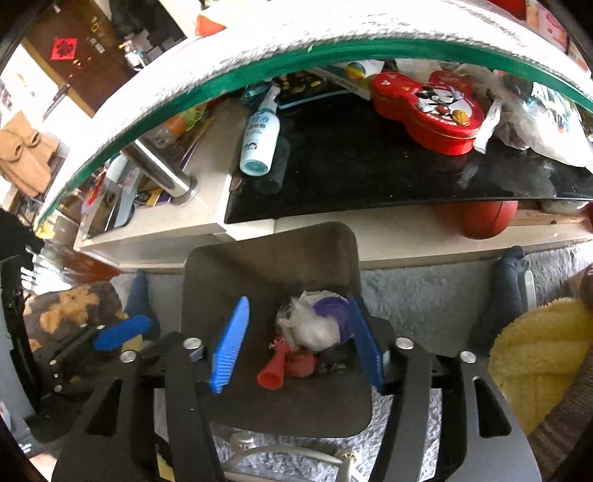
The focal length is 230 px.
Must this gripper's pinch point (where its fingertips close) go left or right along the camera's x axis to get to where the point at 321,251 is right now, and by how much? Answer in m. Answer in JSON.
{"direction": "right", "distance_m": 0.021}

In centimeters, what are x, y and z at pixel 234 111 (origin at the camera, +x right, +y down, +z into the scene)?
(-11.1, -23.9, 35.2)

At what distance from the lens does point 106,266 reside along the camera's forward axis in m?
0.555

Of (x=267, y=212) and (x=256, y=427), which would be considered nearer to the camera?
(x=256, y=427)

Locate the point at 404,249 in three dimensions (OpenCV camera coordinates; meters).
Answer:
(0.176, 0.008, 0.340)

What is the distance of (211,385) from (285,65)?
127 millimetres

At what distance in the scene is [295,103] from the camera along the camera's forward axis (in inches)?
11.75

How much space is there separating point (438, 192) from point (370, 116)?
0.142 meters

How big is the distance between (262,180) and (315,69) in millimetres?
195

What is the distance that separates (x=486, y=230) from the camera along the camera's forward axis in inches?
9.63

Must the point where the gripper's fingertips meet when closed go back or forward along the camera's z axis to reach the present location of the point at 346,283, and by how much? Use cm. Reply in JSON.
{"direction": "forward", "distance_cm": 5.1}

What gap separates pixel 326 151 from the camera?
0.264m

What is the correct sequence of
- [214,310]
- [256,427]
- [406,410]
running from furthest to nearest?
[214,310]
[256,427]
[406,410]

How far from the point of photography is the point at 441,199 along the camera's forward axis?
20.3 centimetres

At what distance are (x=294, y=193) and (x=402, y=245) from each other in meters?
0.204

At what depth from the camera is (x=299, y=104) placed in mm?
314

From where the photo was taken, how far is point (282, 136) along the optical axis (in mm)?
297

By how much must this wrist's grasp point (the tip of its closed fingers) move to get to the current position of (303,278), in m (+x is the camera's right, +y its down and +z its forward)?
(0.005, -0.007, 0.065)

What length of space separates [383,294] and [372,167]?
234 mm

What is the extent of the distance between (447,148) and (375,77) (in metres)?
0.131

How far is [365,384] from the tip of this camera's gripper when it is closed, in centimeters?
9.1

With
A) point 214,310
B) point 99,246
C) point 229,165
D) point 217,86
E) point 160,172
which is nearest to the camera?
point 217,86

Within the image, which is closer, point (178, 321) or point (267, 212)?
point (267, 212)

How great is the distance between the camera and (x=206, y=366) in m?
0.067

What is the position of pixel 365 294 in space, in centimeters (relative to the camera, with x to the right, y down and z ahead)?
(12.4, 9.0, 38.8)

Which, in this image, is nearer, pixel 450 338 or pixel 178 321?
pixel 450 338

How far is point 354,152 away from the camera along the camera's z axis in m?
0.252
